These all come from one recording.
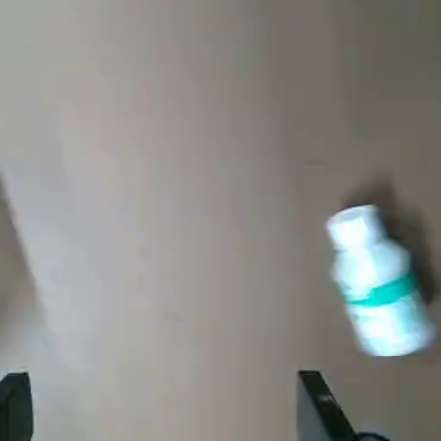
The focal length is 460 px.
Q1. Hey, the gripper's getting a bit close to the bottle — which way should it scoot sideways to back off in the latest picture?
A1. Left.

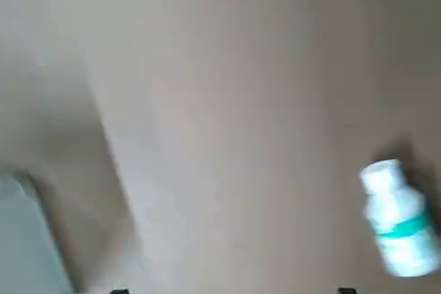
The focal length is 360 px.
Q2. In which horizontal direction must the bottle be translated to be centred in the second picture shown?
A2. Left.

